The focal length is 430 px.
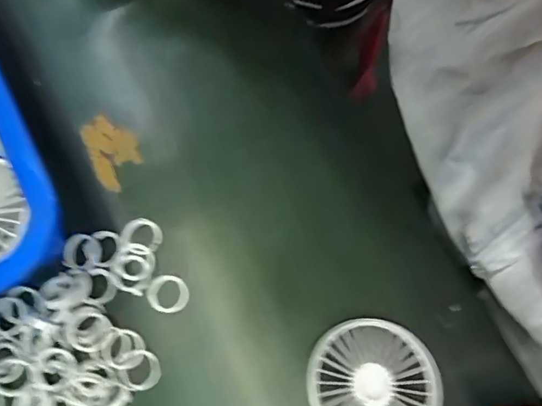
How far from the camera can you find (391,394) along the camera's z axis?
0.981 ft

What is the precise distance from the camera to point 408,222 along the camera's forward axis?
631 millimetres

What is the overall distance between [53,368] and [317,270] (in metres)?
0.408

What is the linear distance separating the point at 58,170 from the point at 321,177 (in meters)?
0.336

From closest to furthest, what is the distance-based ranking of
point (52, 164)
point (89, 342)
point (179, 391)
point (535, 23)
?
point (535, 23)
point (89, 342)
point (52, 164)
point (179, 391)

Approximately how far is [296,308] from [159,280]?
34.4 centimetres

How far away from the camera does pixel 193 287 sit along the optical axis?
58.5 centimetres

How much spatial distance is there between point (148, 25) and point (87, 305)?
0.253 m

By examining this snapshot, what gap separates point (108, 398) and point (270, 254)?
353 millimetres

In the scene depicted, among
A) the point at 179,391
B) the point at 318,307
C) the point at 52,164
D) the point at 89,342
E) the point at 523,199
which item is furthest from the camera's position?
the point at 318,307

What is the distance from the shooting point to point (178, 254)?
575mm

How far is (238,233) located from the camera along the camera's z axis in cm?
60.4

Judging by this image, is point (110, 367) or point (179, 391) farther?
point (179, 391)

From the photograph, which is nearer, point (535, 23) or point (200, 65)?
point (535, 23)

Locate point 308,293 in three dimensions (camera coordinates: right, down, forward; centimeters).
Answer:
(5.4, 13.2, 62.8)

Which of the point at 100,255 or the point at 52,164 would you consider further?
the point at 52,164

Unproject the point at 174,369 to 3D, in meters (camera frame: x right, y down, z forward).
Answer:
(-0.130, 0.224, 0.567)

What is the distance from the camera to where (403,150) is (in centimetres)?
60.8

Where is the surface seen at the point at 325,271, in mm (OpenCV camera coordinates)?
(79, 101, 633)

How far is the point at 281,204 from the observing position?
61.3cm

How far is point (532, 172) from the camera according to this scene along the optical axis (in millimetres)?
247

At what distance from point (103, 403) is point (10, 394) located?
0.065 m

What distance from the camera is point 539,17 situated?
0.207 meters
